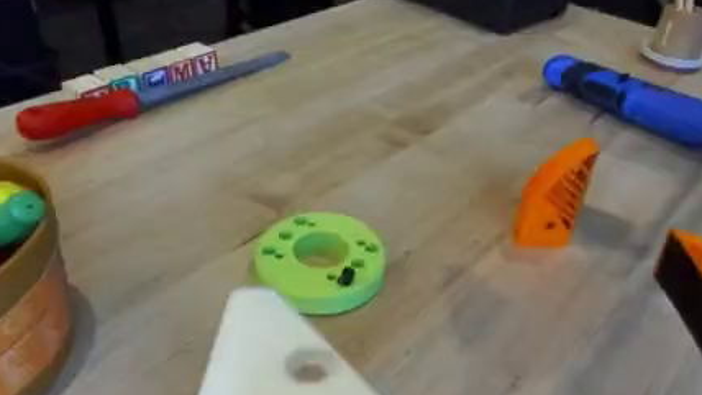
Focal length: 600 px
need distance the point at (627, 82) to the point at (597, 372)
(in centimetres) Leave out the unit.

36.9

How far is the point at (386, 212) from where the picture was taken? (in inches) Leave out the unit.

18.8

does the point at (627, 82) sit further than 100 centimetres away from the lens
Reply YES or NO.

NO.

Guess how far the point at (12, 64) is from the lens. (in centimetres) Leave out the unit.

143.3

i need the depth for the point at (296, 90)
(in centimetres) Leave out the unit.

64.9

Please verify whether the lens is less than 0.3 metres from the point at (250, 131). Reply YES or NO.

NO.

